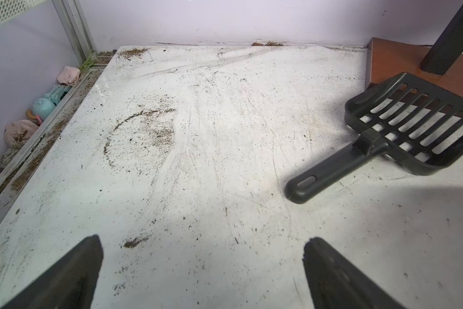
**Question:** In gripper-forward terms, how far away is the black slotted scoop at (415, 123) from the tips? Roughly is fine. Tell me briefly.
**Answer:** It's 157 millimeters.

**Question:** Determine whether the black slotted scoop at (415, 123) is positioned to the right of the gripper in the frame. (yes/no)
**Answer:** yes

